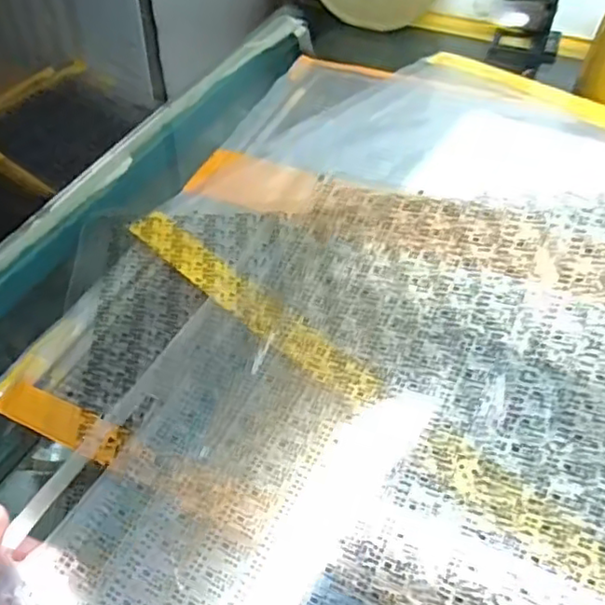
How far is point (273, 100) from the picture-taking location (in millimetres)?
565

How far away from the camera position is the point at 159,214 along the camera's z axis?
445 millimetres

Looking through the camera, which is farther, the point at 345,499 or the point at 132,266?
the point at 132,266

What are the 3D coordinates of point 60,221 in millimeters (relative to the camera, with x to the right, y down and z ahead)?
(-182, -58, 454)

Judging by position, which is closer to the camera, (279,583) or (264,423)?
(279,583)

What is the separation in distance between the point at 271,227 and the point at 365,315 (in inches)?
4.90

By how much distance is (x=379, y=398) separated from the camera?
1.017 feet

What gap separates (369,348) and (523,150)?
25.4 cm

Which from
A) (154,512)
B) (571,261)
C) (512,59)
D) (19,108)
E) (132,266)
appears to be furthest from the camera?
(19,108)

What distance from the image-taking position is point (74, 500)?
22.5 centimetres

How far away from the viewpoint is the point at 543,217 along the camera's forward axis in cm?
34.3

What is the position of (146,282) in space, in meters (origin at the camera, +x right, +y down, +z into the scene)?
(-0.103, -0.011, 0.397)

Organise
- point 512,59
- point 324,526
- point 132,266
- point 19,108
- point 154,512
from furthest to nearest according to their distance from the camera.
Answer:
point 19,108, point 512,59, point 132,266, point 324,526, point 154,512

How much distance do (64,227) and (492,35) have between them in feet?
1.462

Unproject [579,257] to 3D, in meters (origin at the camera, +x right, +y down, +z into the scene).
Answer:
(0.130, -0.017, 0.327)

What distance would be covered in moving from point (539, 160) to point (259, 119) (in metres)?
0.216

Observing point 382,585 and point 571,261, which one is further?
point 571,261

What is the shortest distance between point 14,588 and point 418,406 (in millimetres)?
200

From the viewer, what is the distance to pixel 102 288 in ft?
1.286

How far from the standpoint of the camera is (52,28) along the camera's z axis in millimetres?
1104

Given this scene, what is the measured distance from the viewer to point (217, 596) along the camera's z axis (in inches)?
8.95

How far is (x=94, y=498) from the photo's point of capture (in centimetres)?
23.0

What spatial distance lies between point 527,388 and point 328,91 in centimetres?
35.1
